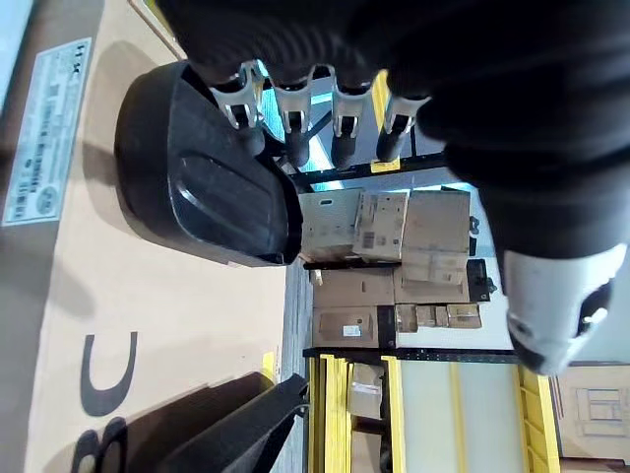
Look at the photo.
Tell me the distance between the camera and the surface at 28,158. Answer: about 7.1 in
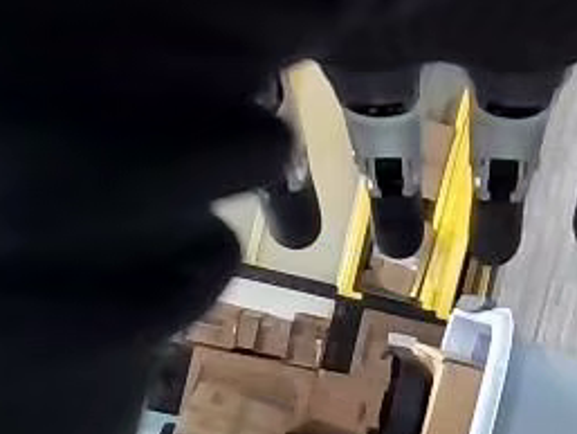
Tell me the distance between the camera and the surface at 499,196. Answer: about 8.0 in
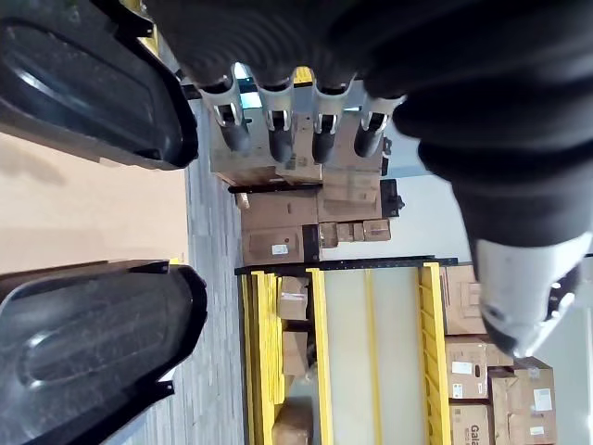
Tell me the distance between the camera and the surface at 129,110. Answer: about 12.7 in
